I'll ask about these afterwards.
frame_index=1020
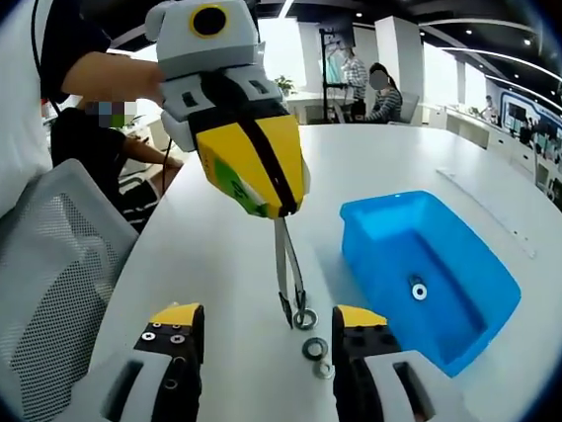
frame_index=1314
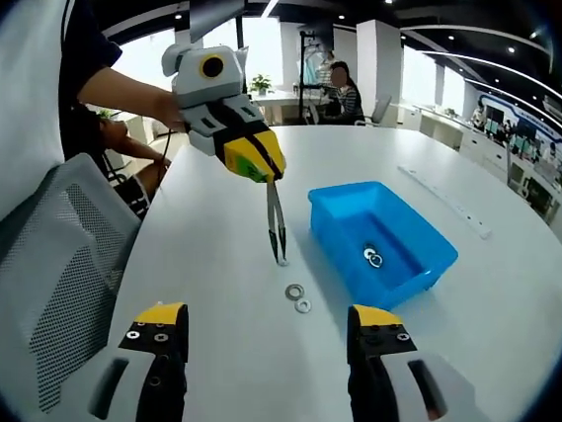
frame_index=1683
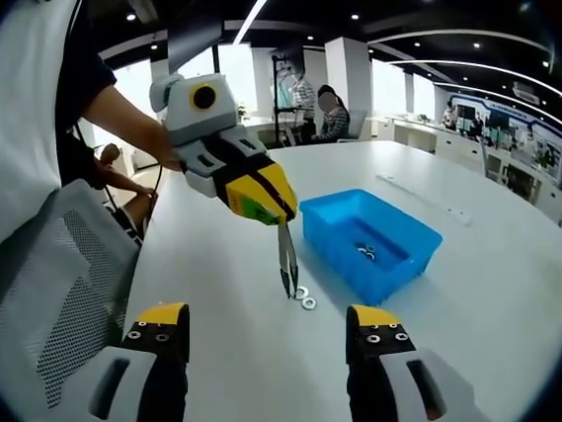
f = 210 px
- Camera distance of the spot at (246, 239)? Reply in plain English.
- The spot at (246, 239) sits 306 mm from the camera.
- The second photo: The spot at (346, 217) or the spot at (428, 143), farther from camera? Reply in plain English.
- Of the spot at (346, 217) and the spot at (428, 143), the one sitting further away is the spot at (428, 143).
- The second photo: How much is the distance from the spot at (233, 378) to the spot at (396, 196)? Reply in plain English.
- Straight-line distance, the spot at (233, 378) to the spot at (396, 196): 279 mm.
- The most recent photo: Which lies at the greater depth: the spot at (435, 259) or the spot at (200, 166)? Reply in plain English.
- As for the spot at (435, 259) and the spot at (200, 166), the farther away is the spot at (435, 259).
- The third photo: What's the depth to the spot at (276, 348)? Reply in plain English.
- From where the picture was taken, the spot at (276, 348) is about 157 mm away.
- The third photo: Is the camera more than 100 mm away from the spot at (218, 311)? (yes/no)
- yes
